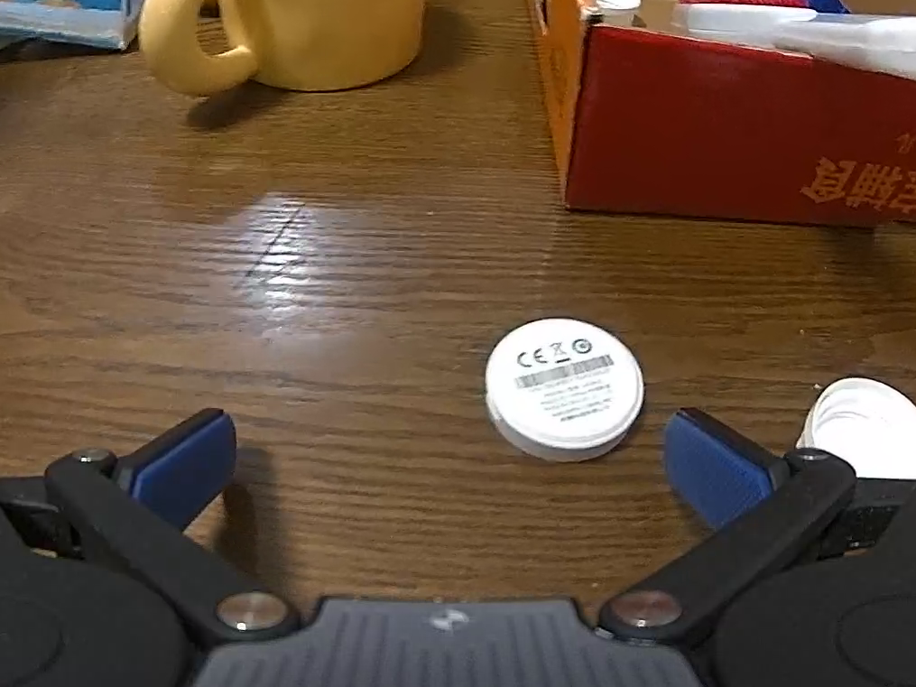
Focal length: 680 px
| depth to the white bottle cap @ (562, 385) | 17 centimeters. |
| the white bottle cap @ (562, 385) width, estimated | 4 centimeters. |
